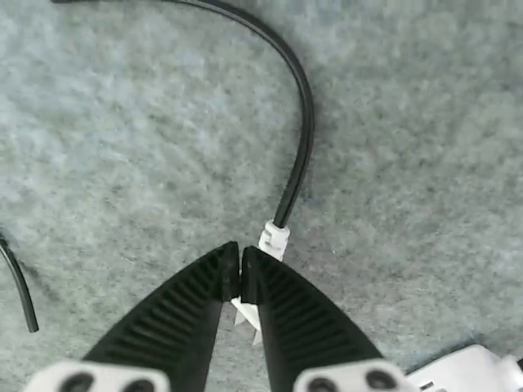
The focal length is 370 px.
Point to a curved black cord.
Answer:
[307, 123]

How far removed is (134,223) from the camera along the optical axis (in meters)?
0.144

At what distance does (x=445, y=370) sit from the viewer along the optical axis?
16.1 centimetres

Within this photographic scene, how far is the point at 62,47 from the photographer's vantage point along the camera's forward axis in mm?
113

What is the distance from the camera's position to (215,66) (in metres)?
0.112

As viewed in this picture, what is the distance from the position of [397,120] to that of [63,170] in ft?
0.384

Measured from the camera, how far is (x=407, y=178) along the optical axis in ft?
0.411

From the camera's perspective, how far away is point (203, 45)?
10.9cm

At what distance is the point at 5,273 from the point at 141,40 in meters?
0.125

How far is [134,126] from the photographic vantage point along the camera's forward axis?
0.123 m

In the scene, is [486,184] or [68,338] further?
[68,338]

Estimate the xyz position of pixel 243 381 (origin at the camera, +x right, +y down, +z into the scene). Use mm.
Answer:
(-13, 94, 189)

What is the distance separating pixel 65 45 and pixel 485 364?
0.633ft

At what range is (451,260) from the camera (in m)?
0.141

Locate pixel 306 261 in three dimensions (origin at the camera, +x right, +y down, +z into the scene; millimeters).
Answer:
(14, 26, 147)

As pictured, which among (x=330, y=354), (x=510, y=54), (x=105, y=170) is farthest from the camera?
(x=105, y=170)
